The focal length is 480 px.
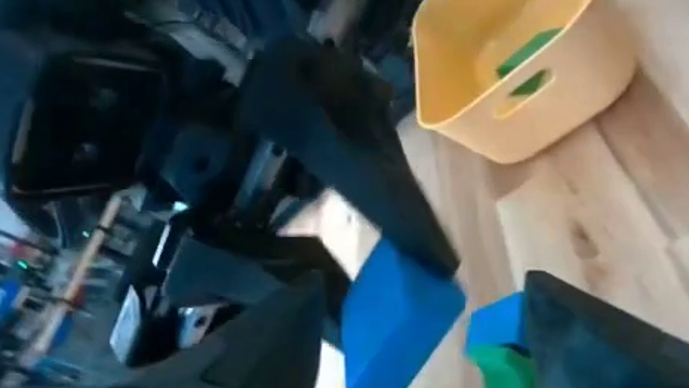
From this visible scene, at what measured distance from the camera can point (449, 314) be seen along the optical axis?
113 millimetres

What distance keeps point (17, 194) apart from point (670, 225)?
276mm

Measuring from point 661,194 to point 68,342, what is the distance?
12.572 ft

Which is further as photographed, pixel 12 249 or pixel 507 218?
pixel 12 249

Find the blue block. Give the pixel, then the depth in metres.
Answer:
[397,317], 0.109 metres

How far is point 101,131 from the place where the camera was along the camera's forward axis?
0.489 ft

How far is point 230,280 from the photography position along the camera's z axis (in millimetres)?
155

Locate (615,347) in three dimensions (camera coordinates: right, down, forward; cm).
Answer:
(4.1, 2.3, 6.8)

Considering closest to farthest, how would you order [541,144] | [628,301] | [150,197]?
1. [150,197]
2. [628,301]
3. [541,144]

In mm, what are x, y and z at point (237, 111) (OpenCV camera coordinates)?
(-31, -24, 144)

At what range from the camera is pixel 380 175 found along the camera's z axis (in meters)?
0.13

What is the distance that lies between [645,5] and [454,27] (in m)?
0.17

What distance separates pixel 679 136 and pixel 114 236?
411.1cm

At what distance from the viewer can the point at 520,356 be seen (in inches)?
9.93

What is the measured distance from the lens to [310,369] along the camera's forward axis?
0.09 meters

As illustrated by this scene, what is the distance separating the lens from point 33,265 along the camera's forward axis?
377.3cm

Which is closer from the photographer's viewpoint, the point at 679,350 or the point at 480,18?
the point at 679,350

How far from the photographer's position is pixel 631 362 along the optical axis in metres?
0.06
